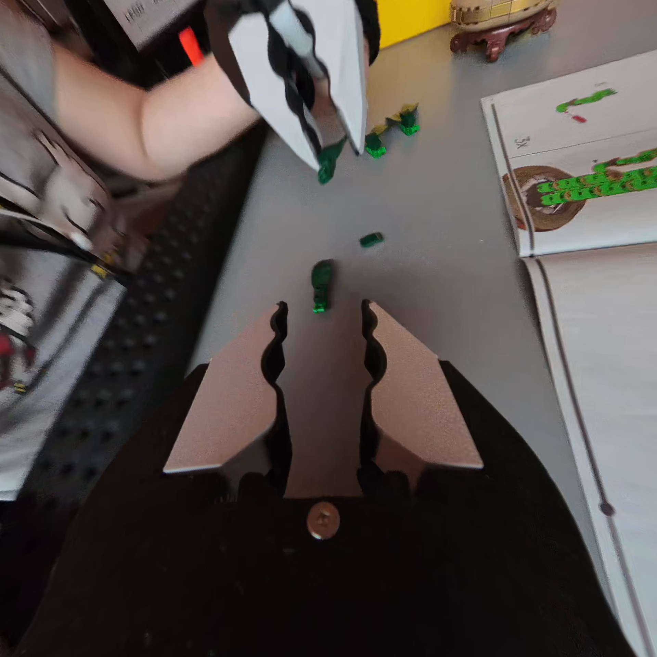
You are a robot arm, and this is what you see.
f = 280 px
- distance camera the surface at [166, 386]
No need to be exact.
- 20 centimeters
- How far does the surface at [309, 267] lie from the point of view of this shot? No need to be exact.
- 23 centimeters
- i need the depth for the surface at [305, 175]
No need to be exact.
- 30 centimeters
